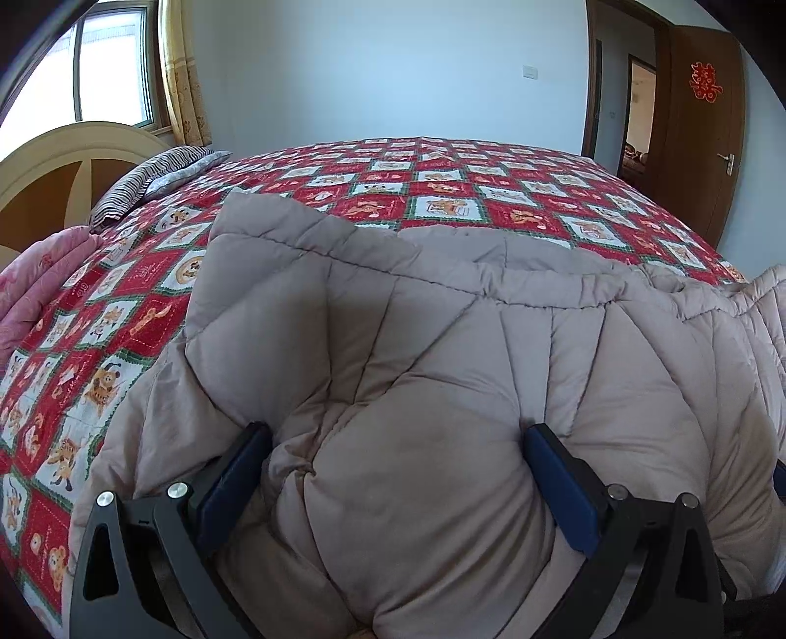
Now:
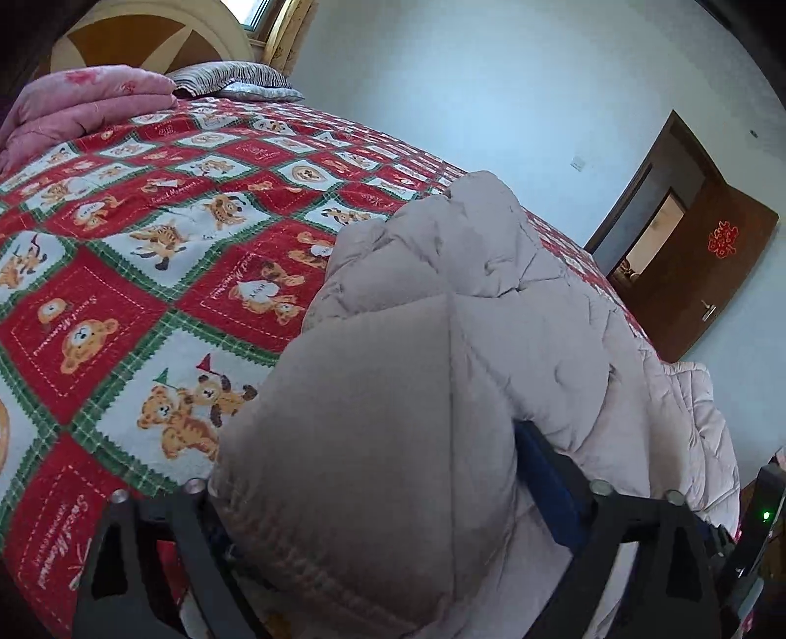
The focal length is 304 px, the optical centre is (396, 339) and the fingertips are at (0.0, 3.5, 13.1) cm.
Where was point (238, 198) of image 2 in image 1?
[112, 363]
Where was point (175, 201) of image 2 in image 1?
[74, 396]
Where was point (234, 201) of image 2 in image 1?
[111, 368]
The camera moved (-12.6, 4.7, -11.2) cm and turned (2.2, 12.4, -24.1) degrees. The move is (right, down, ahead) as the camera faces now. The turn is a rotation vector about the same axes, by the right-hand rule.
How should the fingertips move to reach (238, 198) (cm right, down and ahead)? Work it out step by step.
Same point in image 1: (112, 363)
Lens distortion: too large to triangulate
Depth ≈ 23.6 cm
Right of the camera ≈ -15.0 cm
Down from the camera ≈ -13.3 cm
From the fingertips = (right, down, depth) - fingertips = (-15.0, -13.3, 23.6) - (0.0, 3.5, 13.1) = (-15.0, -16.8, 10.5) cm
Would the fingertips close on that exact spot? no
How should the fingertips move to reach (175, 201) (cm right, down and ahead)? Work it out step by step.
Same point in image 1: (74, 396)
Lens distortion: too large to triangulate
Depth ≈ 19.2 cm
Right of the camera ≈ -19.3 cm
Down from the camera ≈ -12.0 cm
From the fingertips = (right, down, depth) - fingertips = (-19.3, -12.0, 19.2) - (0.0, 3.5, 13.1) = (-19.3, -15.5, 6.1) cm
Would the fingertips close on that exact spot? no
